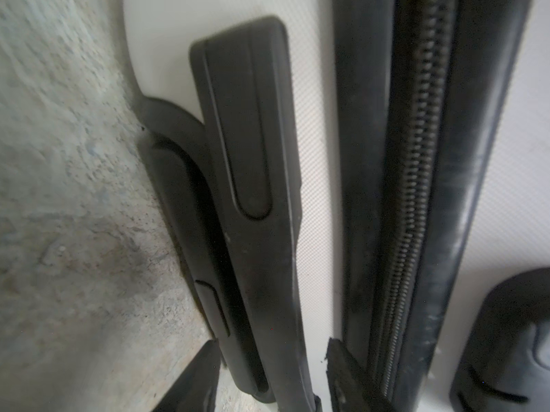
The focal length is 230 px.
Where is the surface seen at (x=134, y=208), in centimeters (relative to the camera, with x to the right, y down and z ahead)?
(-6.1, 0.1, 10.0)

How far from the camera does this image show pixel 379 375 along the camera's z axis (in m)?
0.095

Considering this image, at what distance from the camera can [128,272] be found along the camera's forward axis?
96mm

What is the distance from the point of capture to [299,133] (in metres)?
0.063

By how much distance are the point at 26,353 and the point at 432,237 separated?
0.120 meters

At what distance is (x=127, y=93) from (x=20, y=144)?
0.141 ft

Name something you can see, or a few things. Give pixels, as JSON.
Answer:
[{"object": "zipper band", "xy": [415, 178]}, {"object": "black handle", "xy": [259, 214]}]

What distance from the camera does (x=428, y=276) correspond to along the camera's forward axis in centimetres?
6.8

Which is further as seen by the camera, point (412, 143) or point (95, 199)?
point (95, 199)

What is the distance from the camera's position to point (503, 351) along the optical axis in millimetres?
66

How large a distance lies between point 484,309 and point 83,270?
13.2 cm

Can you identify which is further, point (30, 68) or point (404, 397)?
point (404, 397)

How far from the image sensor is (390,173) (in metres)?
0.062

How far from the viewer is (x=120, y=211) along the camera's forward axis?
3.68 inches

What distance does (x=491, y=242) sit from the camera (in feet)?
0.206

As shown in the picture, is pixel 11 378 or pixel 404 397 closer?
pixel 11 378

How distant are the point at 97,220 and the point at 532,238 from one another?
0.444 feet

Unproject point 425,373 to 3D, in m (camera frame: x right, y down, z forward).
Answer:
(0.059, 0.061, 0.087)
